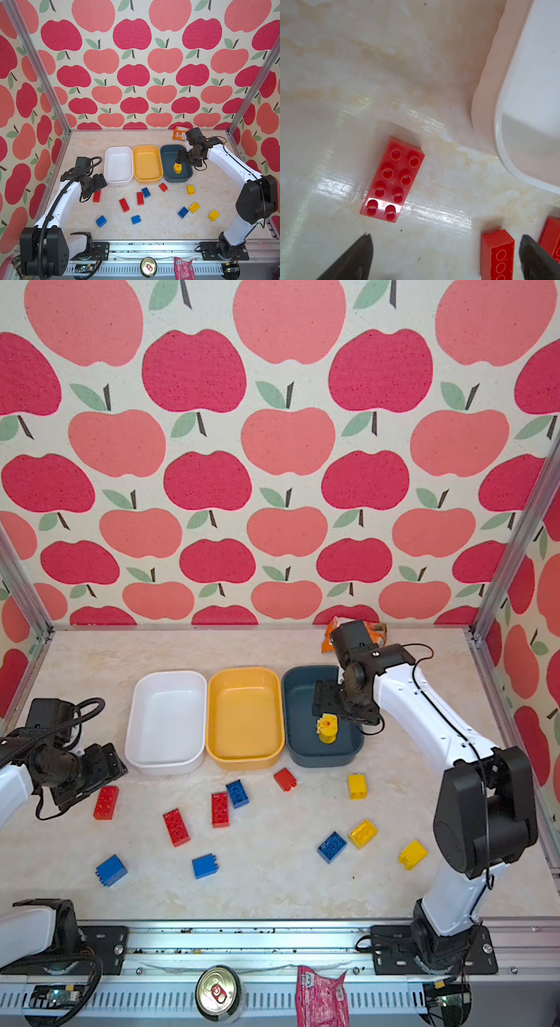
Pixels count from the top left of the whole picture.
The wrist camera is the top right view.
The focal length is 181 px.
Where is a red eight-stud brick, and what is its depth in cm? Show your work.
Location: (393, 179)
Opposite edges: (378, 218), (408, 143)
Apparent span = sqrt((408 - 378)**2 + (218 - 143)**2) = 81 px
Actual span ~ 6.6 cm
Depth = focal length * actual span / apparent span = 181 * 6.6 / 81 = 14.7 cm
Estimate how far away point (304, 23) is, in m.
0.130
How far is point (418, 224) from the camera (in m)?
0.190
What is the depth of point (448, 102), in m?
0.173
